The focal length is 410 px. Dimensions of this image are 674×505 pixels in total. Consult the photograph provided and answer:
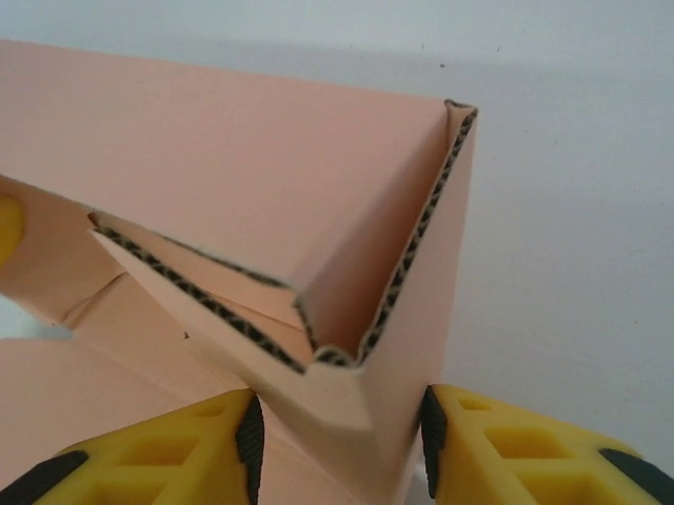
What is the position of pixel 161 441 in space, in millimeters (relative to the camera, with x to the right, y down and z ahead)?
(-29, 31, 66)

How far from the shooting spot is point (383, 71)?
0.563 ft

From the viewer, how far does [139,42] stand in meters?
0.226

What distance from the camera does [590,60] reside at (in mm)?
146

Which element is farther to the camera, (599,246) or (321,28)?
(321,28)

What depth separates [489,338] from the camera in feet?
0.431

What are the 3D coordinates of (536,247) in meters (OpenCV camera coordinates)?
(0.065, -0.001, 0.134)

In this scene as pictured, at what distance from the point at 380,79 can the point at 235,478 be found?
0.154 meters

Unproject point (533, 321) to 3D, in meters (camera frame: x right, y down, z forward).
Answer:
(0.061, 0.022, 0.129)

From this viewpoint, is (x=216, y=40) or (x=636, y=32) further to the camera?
(x=216, y=40)

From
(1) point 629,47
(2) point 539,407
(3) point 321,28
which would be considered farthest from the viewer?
(3) point 321,28

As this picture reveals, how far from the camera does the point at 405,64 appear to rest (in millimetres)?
169

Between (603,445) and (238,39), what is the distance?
0.215 meters

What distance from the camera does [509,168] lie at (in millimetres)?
144

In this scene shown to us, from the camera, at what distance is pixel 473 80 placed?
0.518 ft

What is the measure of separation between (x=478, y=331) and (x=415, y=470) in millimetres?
47

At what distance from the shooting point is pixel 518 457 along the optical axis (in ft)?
0.227

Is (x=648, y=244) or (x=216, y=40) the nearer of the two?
(x=648, y=244)

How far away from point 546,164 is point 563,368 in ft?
0.222

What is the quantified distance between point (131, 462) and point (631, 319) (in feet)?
0.436

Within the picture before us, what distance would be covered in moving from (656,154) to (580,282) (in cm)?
4.9

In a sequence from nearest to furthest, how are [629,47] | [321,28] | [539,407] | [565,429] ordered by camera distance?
1. [565,429]
2. [539,407]
3. [629,47]
4. [321,28]

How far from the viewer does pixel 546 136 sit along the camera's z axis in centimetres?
14.3
